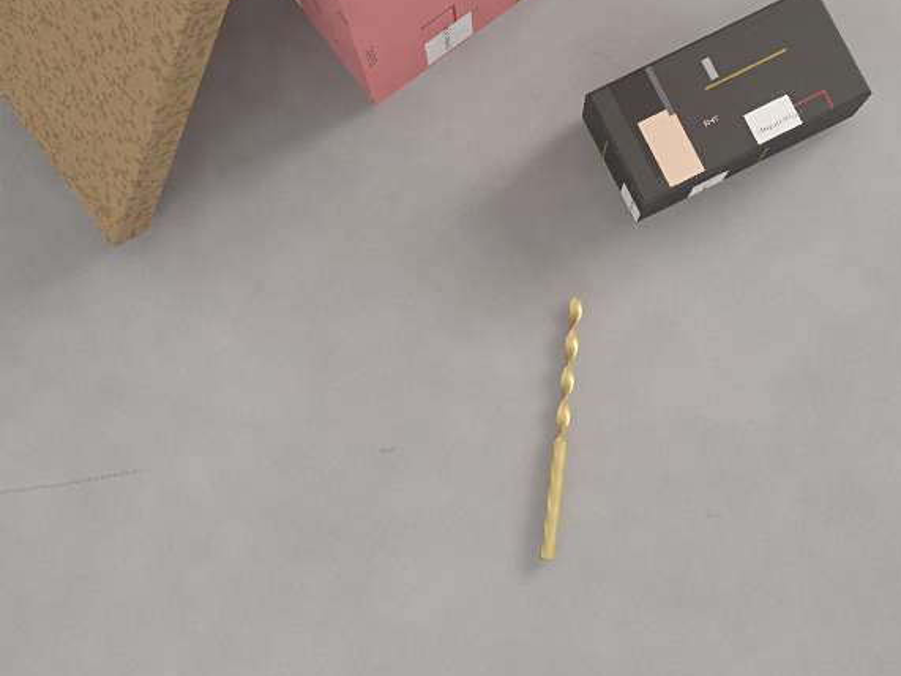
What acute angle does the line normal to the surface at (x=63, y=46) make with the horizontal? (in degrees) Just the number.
28
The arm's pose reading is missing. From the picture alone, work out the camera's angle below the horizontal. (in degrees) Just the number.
83
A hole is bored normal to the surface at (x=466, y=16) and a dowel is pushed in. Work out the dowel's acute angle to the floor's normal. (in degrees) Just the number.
90
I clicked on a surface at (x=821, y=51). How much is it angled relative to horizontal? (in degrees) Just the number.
0
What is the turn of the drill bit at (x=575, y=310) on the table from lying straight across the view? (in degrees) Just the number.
83
